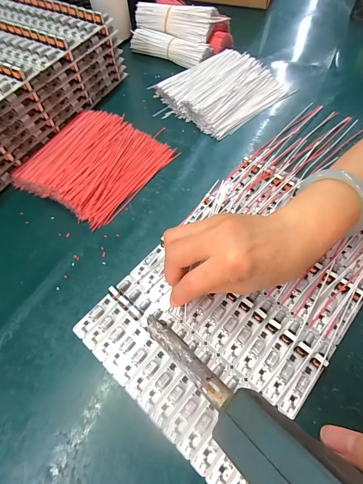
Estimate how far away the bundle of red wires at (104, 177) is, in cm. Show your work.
Opposite edges: (12, 181), (177, 155)
True size ≈ 21.6 cm
Apparent size = √((177 - 12)² + (181 - 155)²) = 167 px
Focal length ≈ 270 px
Distance = focal length · true size / apparent size = 270 · 21.6 / 167 = 34.9 cm
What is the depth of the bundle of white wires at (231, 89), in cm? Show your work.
Opposite edges: (151, 87), (294, 92)
True size ≈ 21.5 cm
Apparent size = √((294 - 151)² + (92 - 87)²) = 143 px
Distance = focal length · true size / apparent size = 270 · 21.5 / 143 = 40.6 cm
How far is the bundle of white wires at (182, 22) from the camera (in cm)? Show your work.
Opposite edges: (135, 16), (229, 22)
True size ≈ 15.9 cm
Apparent size = √((229 - 135)² + (22 - 16)²) = 94 px
Distance = focal length · true size / apparent size = 270 · 15.9 / 94 = 45.7 cm
